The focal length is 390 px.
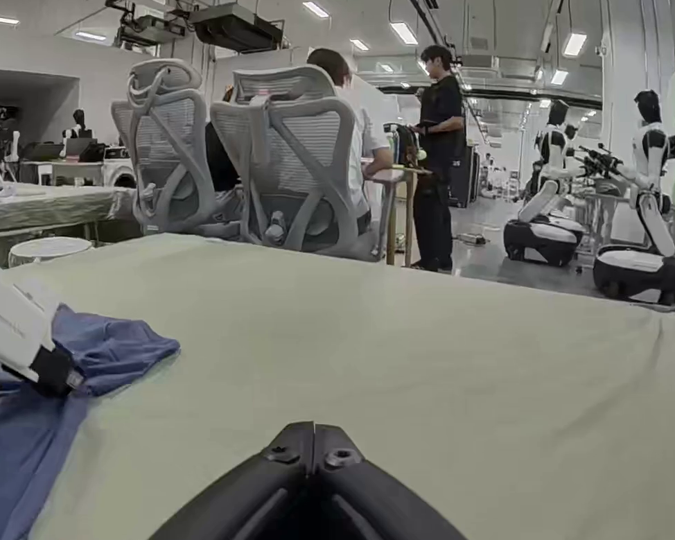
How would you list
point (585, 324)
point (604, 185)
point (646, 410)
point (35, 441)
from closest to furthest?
point (35, 441) < point (646, 410) < point (585, 324) < point (604, 185)

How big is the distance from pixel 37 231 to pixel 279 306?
1.51m

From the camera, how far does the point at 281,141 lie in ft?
3.83

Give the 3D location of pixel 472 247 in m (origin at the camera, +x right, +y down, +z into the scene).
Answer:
(1.445, -0.237, 4.072)

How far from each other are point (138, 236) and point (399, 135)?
5.321 feet

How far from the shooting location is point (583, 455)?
323 millimetres

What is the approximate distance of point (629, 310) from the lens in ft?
2.48

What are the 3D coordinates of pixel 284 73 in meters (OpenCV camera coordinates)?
(-0.153, -0.579, 1.061)

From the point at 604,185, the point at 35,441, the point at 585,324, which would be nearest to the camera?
the point at 35,441

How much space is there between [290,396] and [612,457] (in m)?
0.35

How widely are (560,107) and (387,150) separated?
268.1cm

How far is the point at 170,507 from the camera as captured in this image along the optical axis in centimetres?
25.0

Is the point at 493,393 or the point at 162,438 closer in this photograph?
the point at 162,438

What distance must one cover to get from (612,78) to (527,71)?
2994 millimetres

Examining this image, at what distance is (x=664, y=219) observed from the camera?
2.28 m

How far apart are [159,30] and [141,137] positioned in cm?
669.2

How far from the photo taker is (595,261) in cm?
255.6

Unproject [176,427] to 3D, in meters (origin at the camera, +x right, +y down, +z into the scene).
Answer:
(-0.156, 0.156, 0.347)

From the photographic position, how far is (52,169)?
2863 millimetres

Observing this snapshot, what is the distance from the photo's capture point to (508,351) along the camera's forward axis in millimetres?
562

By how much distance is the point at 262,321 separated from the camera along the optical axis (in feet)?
2.06

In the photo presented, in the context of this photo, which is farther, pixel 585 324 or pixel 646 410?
pixel 585 324

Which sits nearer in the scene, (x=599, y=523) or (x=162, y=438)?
(x=599, y=523)
